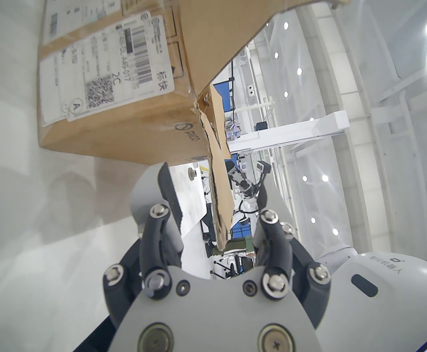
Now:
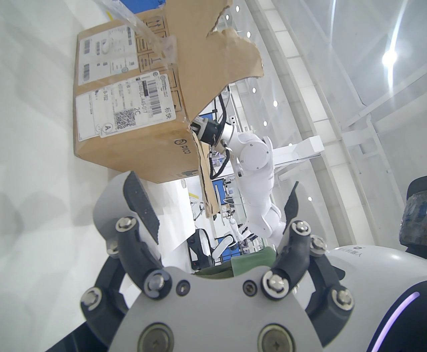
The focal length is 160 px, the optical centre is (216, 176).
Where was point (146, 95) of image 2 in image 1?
[129, 52]
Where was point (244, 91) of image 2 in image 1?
[264, 56]
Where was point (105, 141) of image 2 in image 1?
[74, 126]
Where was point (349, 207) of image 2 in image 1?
[367, 190]
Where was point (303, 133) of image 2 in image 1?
[327, 106]
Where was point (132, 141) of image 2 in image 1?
[112, 127]
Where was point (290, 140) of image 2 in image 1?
[312, 114]
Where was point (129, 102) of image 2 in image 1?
[105, 65]
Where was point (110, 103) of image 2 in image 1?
[80, 67]
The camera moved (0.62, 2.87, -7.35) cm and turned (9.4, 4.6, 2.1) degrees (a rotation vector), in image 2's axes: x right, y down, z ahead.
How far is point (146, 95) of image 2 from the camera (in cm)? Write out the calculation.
Same point in image 1: (129, 52)
Lens distortion: too large to triangulate
Depth ≈ 21.6 cm
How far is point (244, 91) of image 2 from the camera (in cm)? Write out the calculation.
Same point in image 1: (264, 56)
Lens distortion: too large to triangulate
Depth ≈ 694.8 cm
